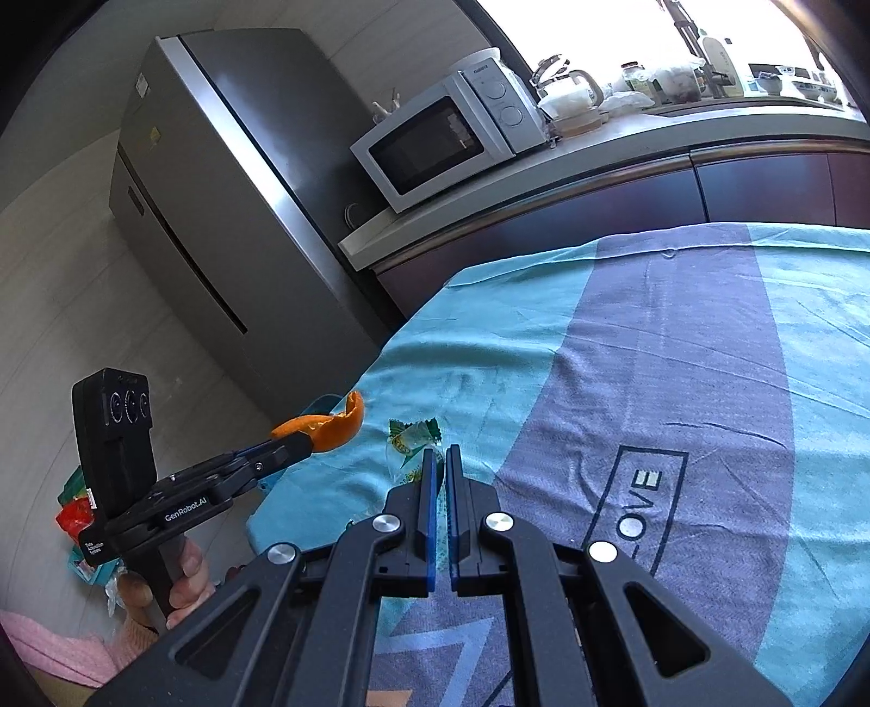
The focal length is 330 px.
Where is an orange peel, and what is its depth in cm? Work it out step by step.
Position in the image: (327, 430)
Edge pixels: (315, 415), (331, 449)
Apparent size = √((331 − 315)² + (449 − 415)²) = 38 px
Real size ≈ 2.4 cm
Distance from the camera = focal length × real size ÷ apparent size = 330 × 2.4 ÷ 38 = 20.8 cm
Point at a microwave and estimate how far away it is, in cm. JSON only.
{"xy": [478, 116], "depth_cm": 55.1}
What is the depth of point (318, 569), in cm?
6.8
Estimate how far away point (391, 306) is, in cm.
84.9
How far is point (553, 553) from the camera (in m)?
0.066
